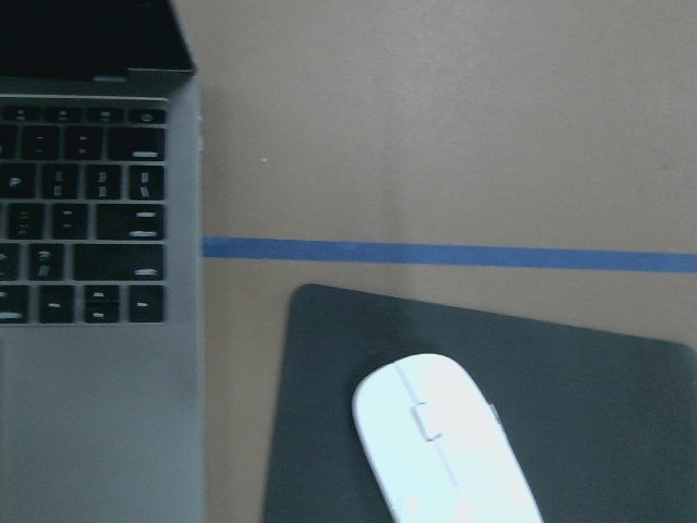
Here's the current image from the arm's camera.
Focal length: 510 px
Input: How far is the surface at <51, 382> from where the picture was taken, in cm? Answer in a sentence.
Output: The surface at <51, 382> has a depth from the camera of 21.5 cm.
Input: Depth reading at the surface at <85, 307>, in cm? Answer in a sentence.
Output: From the viewpoint of this photo, the surface at <85, 307> is 22.0 cm away.
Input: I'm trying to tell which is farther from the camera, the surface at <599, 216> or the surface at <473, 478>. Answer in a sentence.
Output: Between the surface at <599, 216> and the surface at <473, 478>, the greater distance from the camera belongs to the surface at <599, 216>.
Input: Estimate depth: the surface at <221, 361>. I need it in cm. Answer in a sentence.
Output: The range from the camera to the surface at <221, 361> is 22.9 cm.
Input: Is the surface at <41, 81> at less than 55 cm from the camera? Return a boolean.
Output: True
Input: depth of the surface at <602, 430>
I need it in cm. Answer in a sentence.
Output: In camera coordinates, the surface at <602, 430> has a depth of 24.1 cm.
